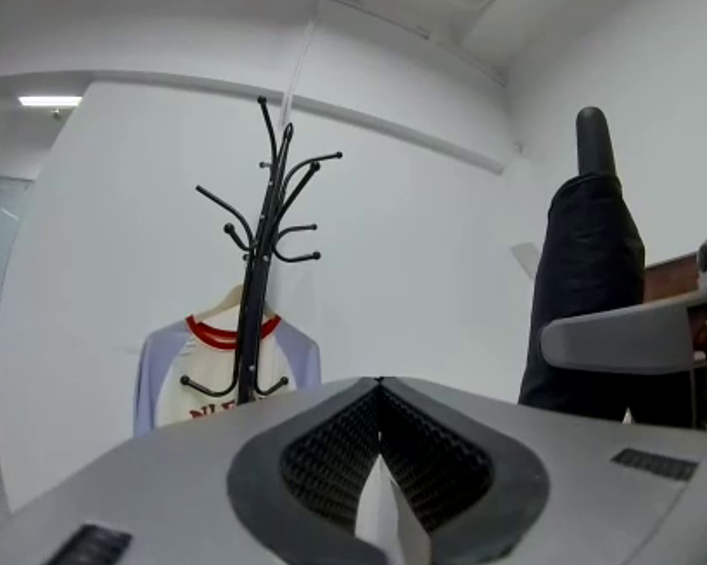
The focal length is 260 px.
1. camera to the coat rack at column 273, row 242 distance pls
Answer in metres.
0.660 m
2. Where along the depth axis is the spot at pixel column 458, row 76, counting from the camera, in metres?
1.356 m
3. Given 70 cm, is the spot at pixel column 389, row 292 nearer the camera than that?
no
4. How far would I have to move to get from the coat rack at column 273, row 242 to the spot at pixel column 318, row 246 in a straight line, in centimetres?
36.9 cm
